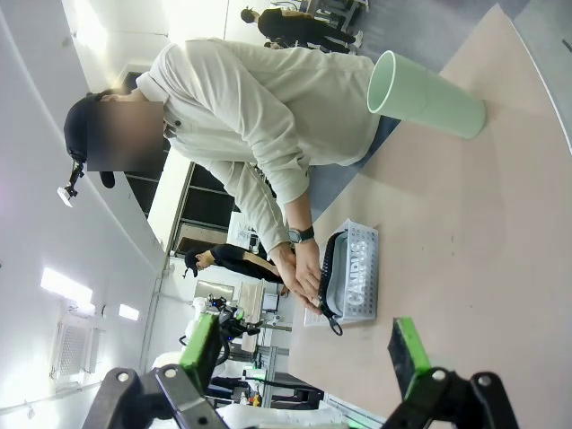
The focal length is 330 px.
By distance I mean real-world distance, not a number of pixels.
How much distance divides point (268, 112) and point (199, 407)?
2.207 feet

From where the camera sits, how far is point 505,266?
30.0cm

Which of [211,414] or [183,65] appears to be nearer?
[211,414]

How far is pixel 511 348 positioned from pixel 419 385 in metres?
0.27

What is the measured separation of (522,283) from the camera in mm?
268

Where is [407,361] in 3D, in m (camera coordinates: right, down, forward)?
(0.045, 0.053, 0.106)

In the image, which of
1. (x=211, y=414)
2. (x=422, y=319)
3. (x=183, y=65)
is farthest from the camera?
(x=183, y=65)

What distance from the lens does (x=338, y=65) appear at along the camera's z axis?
2.503 feet

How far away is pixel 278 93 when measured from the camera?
75.0cm

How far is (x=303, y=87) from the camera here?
0.75 metres

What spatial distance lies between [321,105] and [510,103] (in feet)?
1.71

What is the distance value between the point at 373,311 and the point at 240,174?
56.0cm

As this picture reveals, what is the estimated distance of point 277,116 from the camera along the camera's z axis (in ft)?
2.29

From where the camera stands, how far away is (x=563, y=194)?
0.23 m

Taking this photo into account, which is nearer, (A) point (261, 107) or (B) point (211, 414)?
(B) point (211, 414)

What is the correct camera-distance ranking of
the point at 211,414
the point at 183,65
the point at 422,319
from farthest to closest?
the point at 183,65
the point at 422,319
the point at 211,414

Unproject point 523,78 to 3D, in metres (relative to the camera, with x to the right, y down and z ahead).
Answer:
(0.272, -0.158, 0.281)

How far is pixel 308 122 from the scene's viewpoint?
0.80 meters

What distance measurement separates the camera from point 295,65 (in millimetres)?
733

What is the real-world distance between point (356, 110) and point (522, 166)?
553 mm

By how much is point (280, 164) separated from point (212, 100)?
0.21 m

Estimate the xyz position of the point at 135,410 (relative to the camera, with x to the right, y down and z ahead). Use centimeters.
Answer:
(-4.7, 6.1, 8.2)

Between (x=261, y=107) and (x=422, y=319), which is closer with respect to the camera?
(x=422, y=319)
